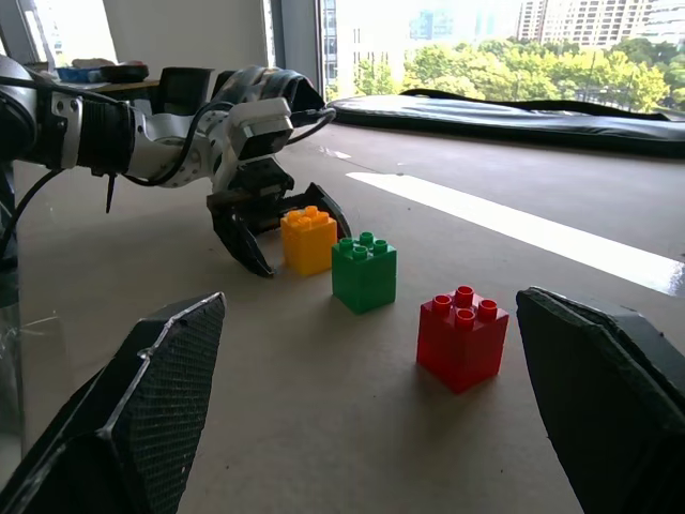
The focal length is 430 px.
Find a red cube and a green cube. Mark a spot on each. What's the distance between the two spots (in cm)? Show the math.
Red cube: at (462, 327), depth ≈ 19.5 cm
Green cube: at (365, 262), depth ≈ 26.0 cm
Gap across the image ≈ 4.9 cm
Depth gap = 26.0 - 19.5 = 6.5 cm
Distance = √(gap across the image² + depth gap²) = √(4.9² + 6.5²) = 8.1 cm
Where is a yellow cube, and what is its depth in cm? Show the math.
Position in the image: (307, 230)
Edge pixels: (306, 207), (315, 273)
Size in pixels = √((315 - 306)² + (273 - 207)²) = 67 px
Physical size ≈ 4.9 cm
Depth = focal length × physical size / size in pixels = 430 × 4.9 / 67 = 31.4 cm
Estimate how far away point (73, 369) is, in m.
0.230
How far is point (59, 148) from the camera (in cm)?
33.3
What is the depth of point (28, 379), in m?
0.224
